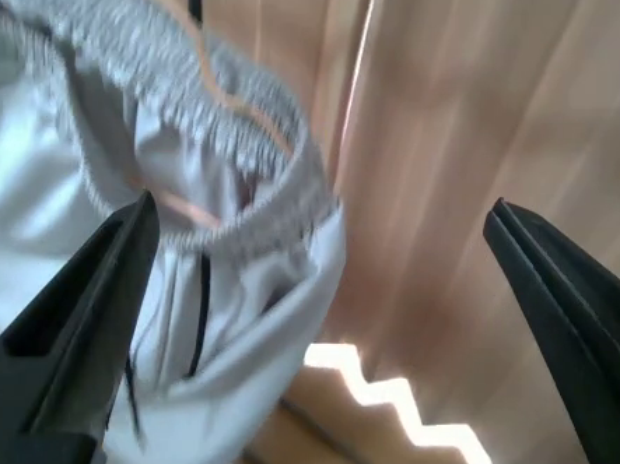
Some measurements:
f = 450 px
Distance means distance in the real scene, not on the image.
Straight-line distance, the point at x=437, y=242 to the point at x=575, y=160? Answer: 25.5 centimeters
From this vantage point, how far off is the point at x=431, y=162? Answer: 74.0 centimeters
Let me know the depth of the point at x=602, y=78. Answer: 56.9 centimeters
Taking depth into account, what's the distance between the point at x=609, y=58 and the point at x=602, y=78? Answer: 2.5 centimeters
